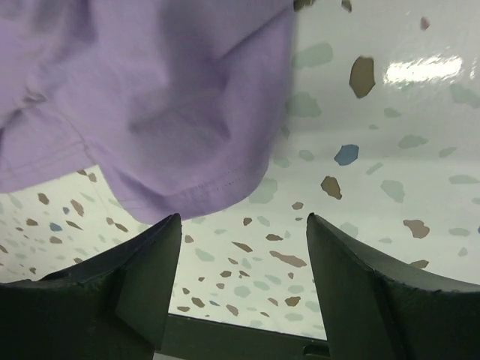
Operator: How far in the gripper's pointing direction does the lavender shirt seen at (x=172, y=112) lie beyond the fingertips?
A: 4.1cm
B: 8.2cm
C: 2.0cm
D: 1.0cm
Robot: A
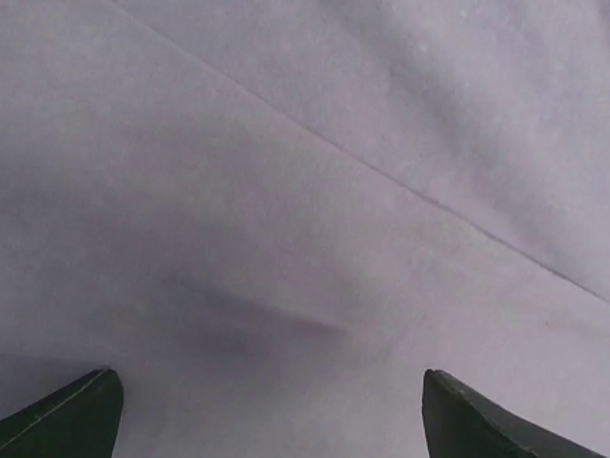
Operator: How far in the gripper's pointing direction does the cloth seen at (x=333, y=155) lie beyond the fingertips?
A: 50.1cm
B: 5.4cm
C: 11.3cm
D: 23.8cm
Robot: B
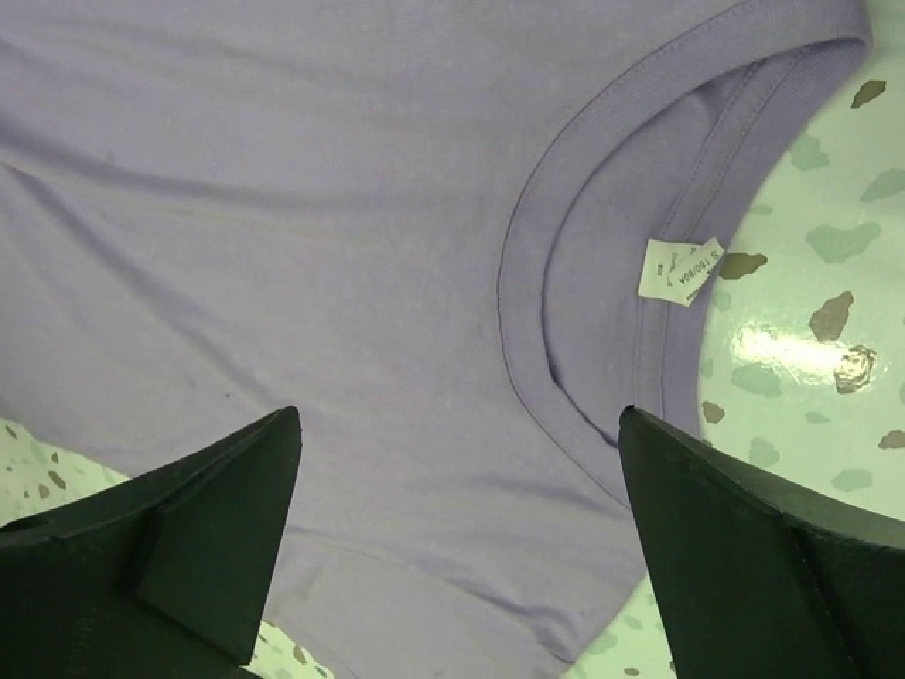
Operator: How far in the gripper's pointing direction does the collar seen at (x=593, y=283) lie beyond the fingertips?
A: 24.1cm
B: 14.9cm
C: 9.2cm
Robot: C
